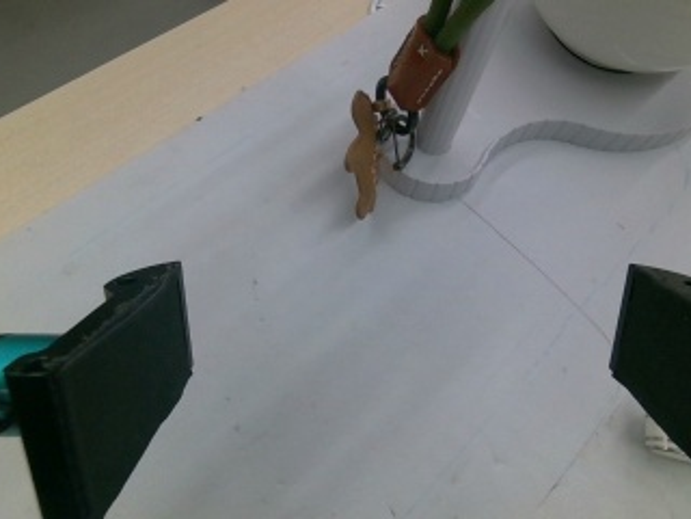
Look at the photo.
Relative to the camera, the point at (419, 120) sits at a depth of 9 in.
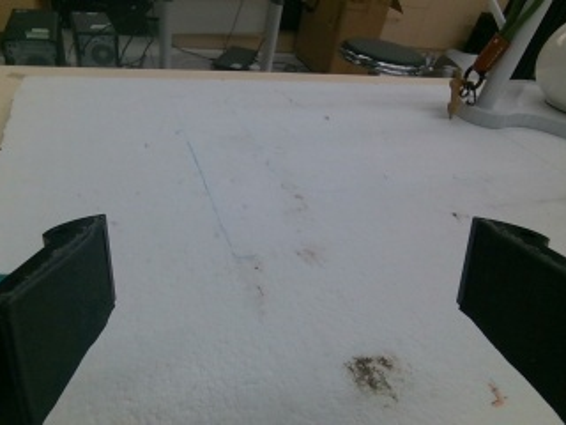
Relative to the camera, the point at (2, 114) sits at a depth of 12 in.
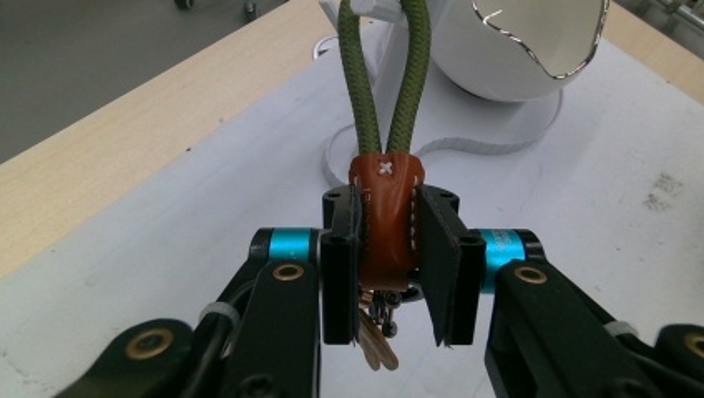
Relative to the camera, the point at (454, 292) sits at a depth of 3 in.
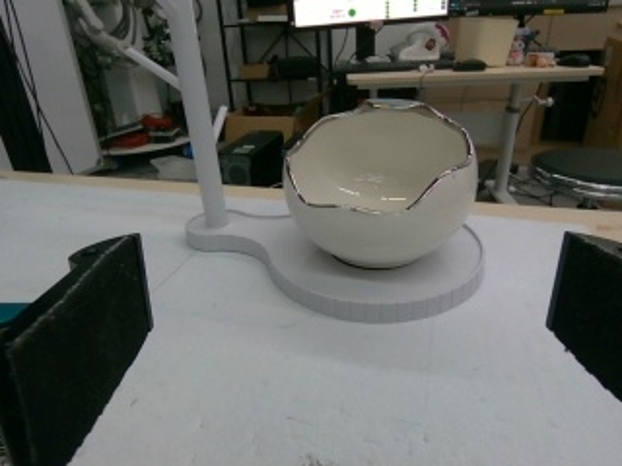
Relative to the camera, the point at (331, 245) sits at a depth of 11 in.
